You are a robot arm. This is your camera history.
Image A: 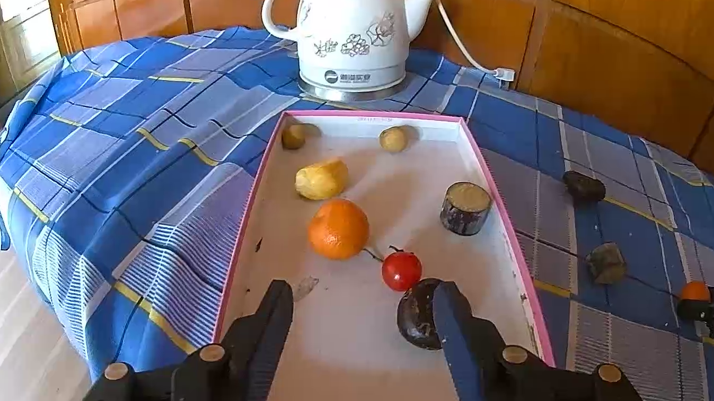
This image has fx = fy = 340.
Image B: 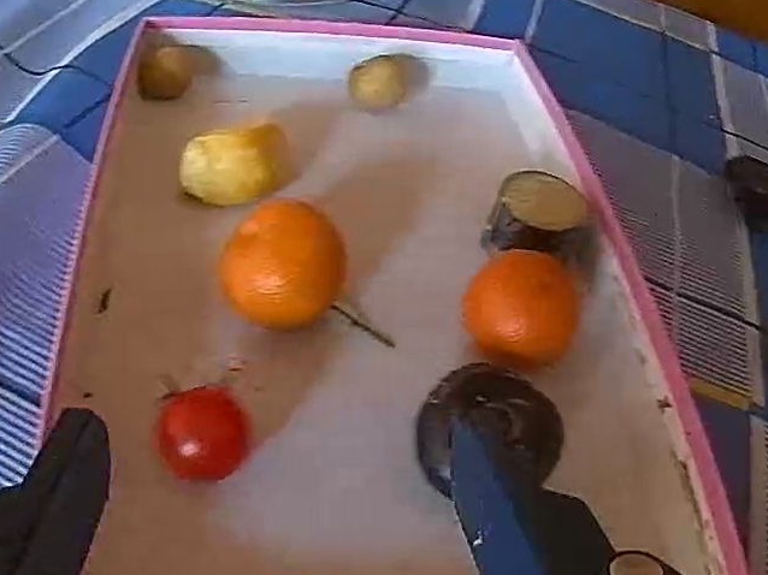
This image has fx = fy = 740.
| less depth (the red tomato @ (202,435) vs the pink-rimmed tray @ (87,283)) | The red tomato |
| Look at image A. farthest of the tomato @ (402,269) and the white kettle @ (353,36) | The white kettle |
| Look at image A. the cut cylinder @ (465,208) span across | 3.6 cm |
